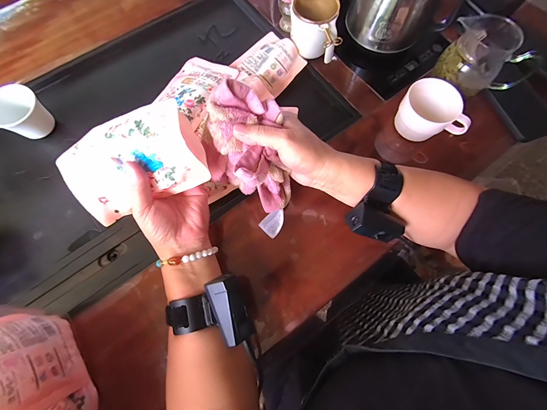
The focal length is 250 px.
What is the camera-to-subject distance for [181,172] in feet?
0.916

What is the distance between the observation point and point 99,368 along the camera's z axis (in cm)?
32.4

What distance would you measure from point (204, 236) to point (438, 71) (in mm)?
453

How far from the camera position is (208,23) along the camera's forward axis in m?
0.498

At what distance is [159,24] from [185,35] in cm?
5.6

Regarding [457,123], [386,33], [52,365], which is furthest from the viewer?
[386,33]

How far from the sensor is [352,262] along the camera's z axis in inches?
14.06

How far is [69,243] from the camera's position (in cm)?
37.5

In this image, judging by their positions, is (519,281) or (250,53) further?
(250,53)

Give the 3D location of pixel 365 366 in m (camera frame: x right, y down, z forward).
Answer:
(0.089, 0.156, 0.245)

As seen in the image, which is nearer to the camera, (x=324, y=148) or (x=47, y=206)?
(x=324, y=148)

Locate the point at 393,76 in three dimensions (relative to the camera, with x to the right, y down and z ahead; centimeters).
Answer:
(21.9, -23.5, 46.4)

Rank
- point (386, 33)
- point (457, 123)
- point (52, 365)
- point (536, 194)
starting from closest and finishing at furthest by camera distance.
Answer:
point (52, 365)
point (457, 123)
point (386, 33)
point (536, 194)

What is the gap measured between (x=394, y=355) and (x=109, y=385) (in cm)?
34.5

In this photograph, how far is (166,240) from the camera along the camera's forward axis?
0.283m

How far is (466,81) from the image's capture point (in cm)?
40.6

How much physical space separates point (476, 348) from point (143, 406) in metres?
0.398

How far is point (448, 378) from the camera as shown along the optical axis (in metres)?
0.201

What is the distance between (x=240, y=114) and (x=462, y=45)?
0.364 meters

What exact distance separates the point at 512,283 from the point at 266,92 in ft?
1.251

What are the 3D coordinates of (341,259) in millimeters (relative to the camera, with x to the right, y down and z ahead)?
(96, 78, 361)

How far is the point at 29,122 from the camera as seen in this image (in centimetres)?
39.6
